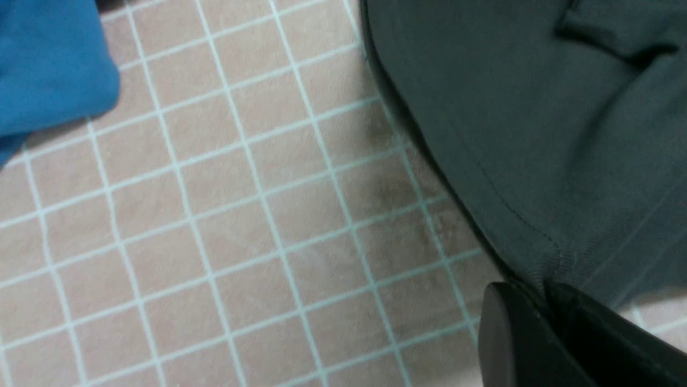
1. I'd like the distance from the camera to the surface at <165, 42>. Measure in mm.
About 332mm.
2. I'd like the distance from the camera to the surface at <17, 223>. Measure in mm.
About 320mm.
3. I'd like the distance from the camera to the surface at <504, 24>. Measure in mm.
About 318mm.
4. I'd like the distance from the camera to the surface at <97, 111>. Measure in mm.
About 323mm.
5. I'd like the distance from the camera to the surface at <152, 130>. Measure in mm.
About 324mm.
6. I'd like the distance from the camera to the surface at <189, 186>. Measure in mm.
About 317mm.
